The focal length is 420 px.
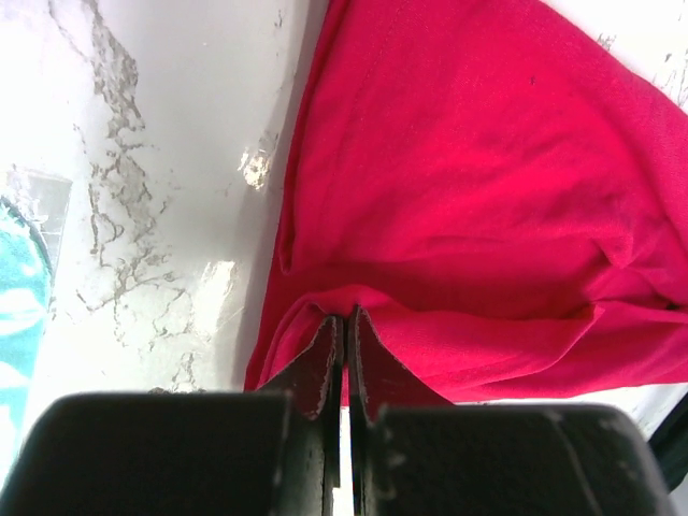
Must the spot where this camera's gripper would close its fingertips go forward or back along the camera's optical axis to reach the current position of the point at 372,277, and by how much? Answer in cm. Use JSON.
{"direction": "forward", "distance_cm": 3.3}

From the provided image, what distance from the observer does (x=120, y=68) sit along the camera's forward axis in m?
0.11

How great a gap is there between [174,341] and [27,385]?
0.156 ft

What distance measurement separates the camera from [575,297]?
261mm

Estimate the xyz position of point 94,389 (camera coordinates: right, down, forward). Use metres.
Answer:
(-0.094, 0.048, 0.153)

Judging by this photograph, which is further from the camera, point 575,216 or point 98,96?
point 575,216

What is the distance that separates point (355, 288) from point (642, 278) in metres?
0.24

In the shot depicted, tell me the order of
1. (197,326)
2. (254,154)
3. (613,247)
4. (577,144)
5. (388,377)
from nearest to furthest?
(388,377) < (254,154) < (197,326) < (577,144) < (613,247)

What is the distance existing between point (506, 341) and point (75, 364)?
0.20 meters

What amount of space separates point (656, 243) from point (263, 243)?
10.41 inches

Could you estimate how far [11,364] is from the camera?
0.14 m

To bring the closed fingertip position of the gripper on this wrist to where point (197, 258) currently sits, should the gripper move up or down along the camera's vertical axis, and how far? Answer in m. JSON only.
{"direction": "up", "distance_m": 0.019}

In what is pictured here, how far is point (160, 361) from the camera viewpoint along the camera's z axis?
0.527ft

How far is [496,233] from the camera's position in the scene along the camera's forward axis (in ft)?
0.67

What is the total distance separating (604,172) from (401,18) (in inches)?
5.83

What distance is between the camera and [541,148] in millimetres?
191

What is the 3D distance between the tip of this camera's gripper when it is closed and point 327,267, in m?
0.03

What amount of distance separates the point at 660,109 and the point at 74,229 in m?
0.24

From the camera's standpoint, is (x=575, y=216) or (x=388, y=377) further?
(x=575, y=216)

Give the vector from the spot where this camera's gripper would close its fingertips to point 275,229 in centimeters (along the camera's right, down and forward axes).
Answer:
(-2.6, -3.0, 0.7)

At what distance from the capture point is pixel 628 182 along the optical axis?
0.23m

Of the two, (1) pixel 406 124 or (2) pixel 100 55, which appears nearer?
(2) pixel 100 55

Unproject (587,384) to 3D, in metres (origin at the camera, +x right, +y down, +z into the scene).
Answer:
(0.153, 0.080, 0.269)

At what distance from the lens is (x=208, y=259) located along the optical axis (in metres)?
0.15

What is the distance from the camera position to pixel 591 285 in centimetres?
26.3

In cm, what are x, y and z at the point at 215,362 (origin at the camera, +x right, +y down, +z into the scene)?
(-5.5, 4.2, 17.3)

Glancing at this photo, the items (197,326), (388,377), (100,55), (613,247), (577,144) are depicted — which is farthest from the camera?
(613,247)
